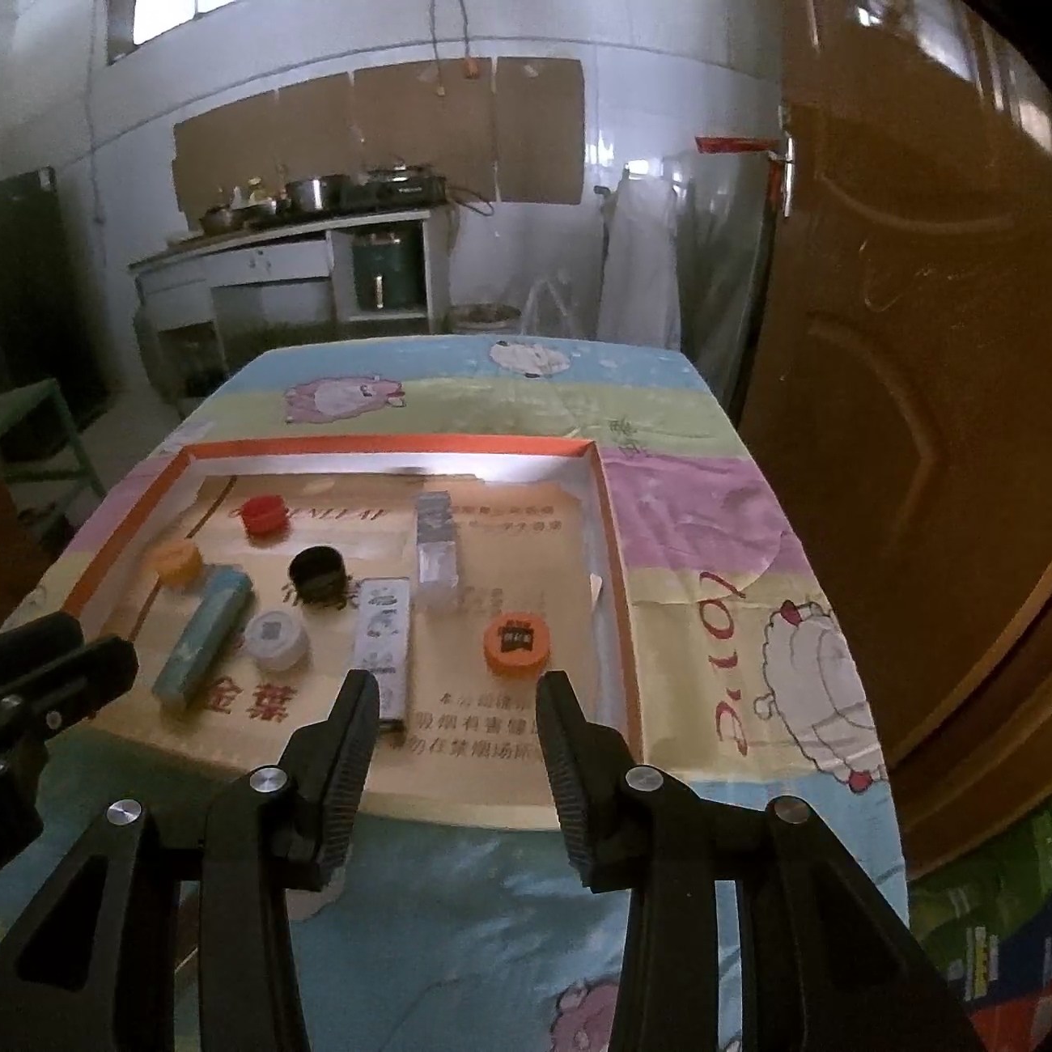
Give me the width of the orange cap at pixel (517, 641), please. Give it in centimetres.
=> 2.9
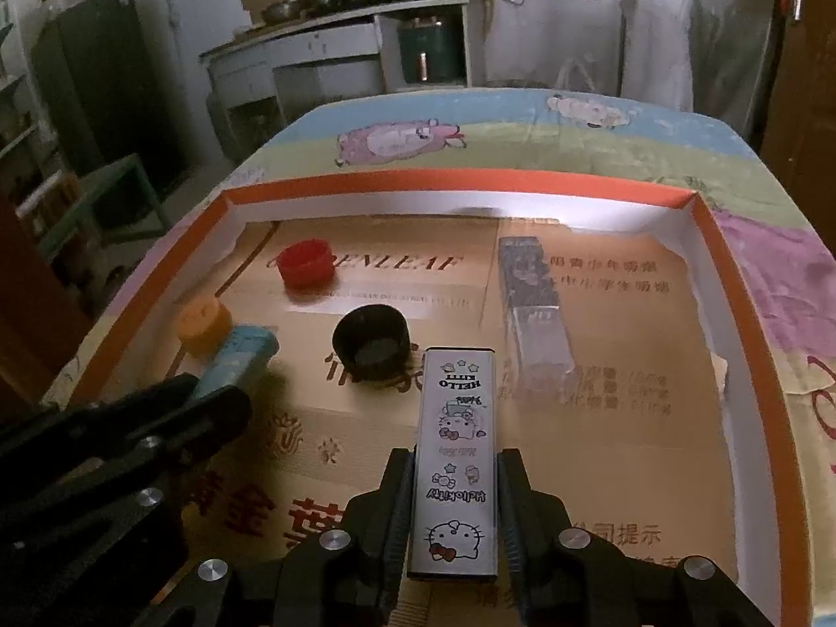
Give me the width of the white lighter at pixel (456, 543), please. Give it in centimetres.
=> 2.3
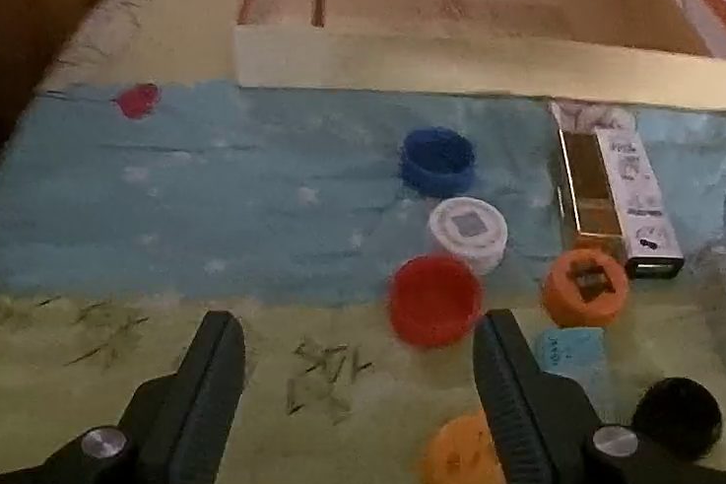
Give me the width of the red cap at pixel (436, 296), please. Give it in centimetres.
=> 3.1
